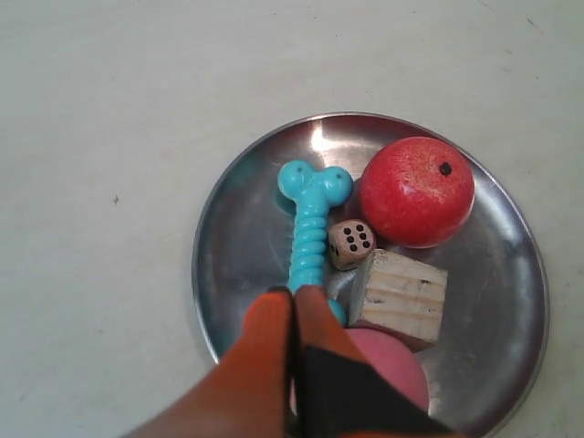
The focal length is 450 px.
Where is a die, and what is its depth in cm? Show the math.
Position in the image: (351, 237)
Edge pixels: (328, 245), (375, 245)
Apparent span = 375 - 328 = 47 px
Physical span ≈ 3.3 cm
Depth = focal length · physical span / apparent span = 450 · 3.3 / 47 = 31.6 cm
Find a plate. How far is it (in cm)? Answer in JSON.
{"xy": [481, 369], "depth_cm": 31.3}
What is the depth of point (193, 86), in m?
0.398
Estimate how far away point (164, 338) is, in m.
0.300
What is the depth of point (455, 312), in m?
0.328
